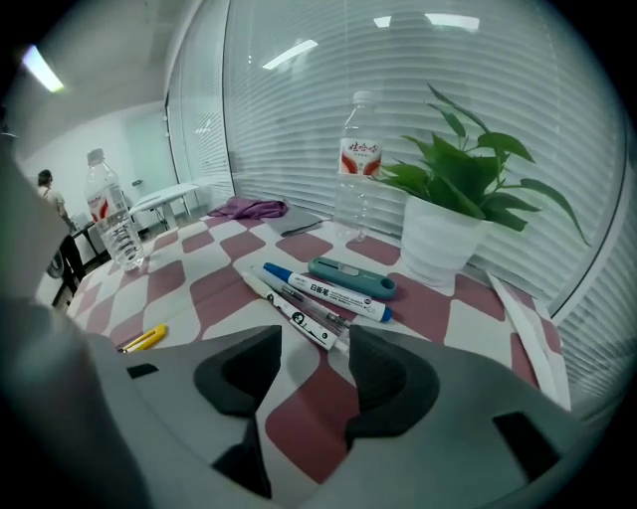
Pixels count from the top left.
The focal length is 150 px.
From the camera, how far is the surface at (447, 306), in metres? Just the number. 0.135
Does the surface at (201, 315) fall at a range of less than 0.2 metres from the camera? Yes
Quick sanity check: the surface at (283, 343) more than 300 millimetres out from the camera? No
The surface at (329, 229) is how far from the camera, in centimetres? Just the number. 29.7
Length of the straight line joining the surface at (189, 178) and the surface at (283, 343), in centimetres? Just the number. 194.0
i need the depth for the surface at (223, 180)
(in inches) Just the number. 26.2
